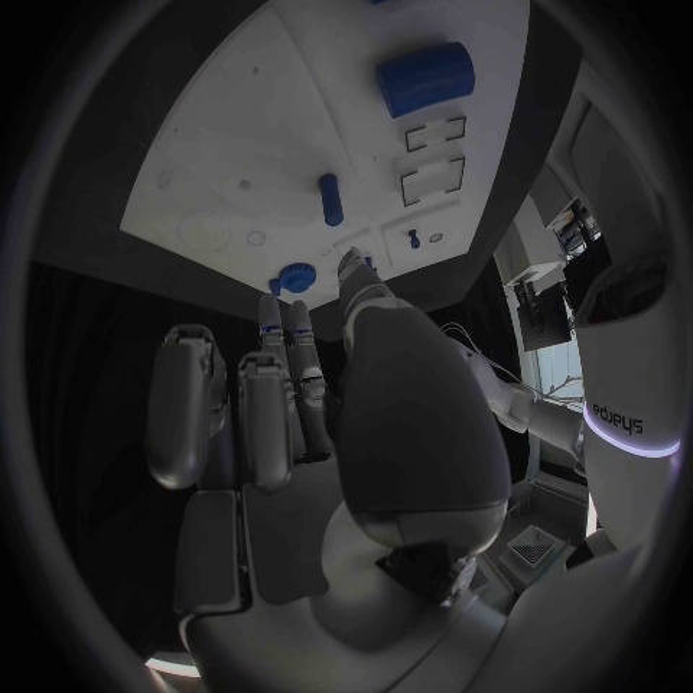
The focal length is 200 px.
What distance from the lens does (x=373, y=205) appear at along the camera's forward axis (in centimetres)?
20.4

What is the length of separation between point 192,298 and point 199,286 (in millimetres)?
42

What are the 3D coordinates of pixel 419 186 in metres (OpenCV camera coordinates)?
(0.078, -0.128, 0.162)

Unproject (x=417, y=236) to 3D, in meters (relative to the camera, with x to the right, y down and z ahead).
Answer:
(0.114, -0.131, 0.259)

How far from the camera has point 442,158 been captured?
0.438 feet

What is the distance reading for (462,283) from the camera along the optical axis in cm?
49.9

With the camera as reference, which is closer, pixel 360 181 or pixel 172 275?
pixel 360 181

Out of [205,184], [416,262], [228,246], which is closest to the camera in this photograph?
[205,184]

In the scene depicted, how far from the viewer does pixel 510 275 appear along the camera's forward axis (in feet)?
3.712

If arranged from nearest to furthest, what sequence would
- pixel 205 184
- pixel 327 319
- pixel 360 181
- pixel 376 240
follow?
pixel 205 184 → pixel 360 181 → pixel 376 240 → pixel 327 319

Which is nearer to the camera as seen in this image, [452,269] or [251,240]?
[251,240]

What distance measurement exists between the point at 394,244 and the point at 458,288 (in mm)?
380

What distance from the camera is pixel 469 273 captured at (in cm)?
44.0

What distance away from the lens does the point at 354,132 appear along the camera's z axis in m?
0.121

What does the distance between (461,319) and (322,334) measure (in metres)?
1.013

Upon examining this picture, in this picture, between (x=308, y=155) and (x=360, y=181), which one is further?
(x=360, y=181)

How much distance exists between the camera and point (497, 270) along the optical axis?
3.710 feet

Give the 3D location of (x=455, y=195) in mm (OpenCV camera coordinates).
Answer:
(144, -152, 193)

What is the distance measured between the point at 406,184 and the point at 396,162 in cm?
2.0

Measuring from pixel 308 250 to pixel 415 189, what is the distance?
154 mm

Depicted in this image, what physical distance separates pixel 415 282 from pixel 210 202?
41.7 cm

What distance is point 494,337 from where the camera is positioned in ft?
3.645

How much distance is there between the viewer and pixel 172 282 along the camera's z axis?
8.90 inches
